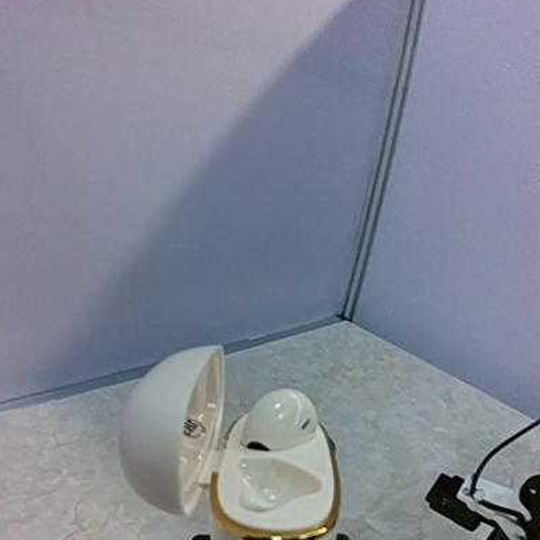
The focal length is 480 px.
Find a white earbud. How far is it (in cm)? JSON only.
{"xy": [279, 422], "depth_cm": 8.4}
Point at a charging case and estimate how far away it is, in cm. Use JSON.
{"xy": [274, 498], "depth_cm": 7.1}
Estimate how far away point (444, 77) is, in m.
0.841
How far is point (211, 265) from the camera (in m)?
0.747
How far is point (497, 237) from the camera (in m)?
0.829
